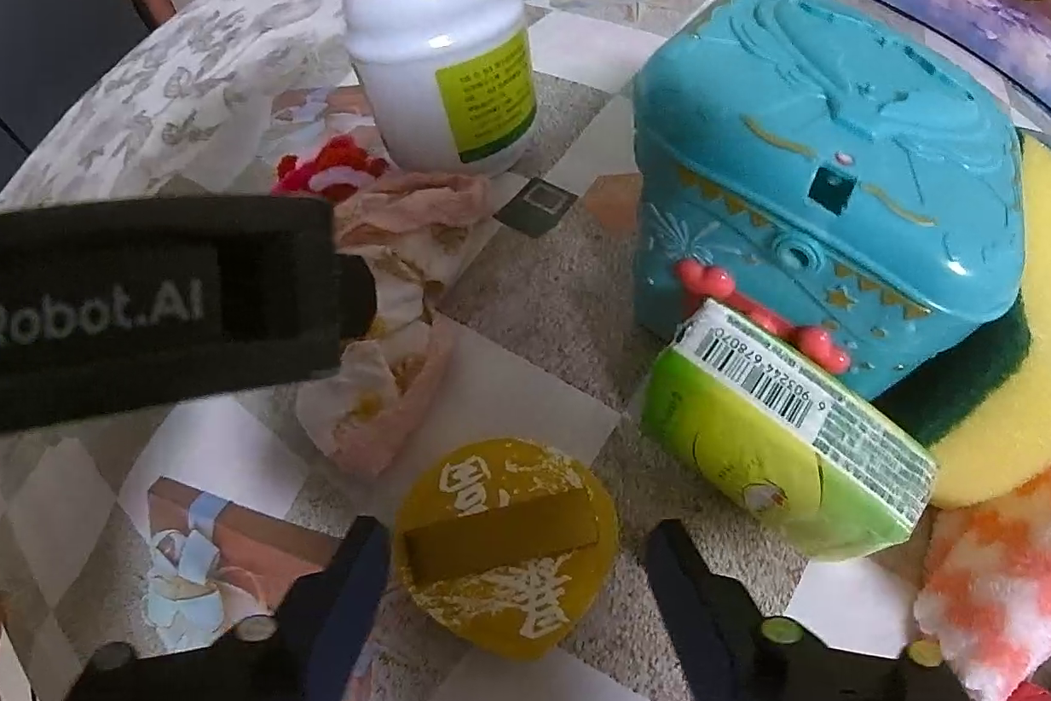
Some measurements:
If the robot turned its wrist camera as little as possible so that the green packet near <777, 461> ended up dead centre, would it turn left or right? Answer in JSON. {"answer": "right"}
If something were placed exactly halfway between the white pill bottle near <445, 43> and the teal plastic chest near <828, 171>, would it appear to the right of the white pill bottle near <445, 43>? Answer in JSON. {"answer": "yes"}
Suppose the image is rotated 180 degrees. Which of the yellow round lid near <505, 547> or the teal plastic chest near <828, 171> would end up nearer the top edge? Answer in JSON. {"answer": "the yellow round lid"}
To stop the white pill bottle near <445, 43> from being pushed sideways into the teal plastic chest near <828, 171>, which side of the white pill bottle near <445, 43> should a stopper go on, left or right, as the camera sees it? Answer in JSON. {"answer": "right"}
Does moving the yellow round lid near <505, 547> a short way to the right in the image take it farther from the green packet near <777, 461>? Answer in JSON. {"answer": "no"}
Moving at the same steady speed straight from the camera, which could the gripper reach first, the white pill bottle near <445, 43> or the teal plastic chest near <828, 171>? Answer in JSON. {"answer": "the teal plastic chest"}
